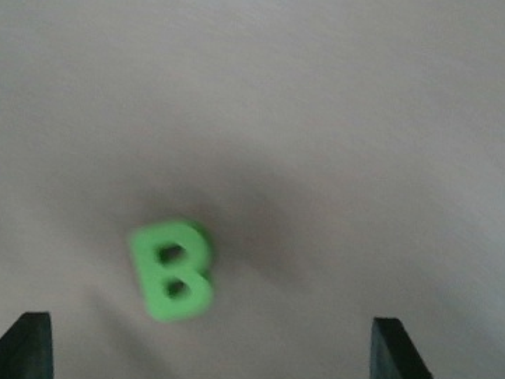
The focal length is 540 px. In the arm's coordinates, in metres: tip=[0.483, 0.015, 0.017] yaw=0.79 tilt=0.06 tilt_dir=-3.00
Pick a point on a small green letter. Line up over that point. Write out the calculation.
Small green letter: at (172, 251)
Spot straight below the gripper: (220, 312)
Error right in the image ≈ -0.015 m
Error up in the image ≈ 0.023 m
Image right, in the arm's axes = (cos(yaw), sin(yaw)) = (cos(0.79), sin(0.79)) = (0.704, 0.710)
Image up, in the arm's axes = (-sin(yaw), cos(yaw)) = (-0.710, 0.704)
Move = error right × image right + error up × image up = -0.015 × (0.704, 0.710) + 0.023 × (-0.710, 0.704) = (-0.027, 0.006) m
Goal = tip + move = (0.483, 0.015) + (-0.027, 0.006) = (0.456, 0.021) m
Distance to move = √((-0.027)² + 0.006²) = 0.028 m
Lined up to begin with (within 0.02 m)? 0.028 ≥ 0.02, so no
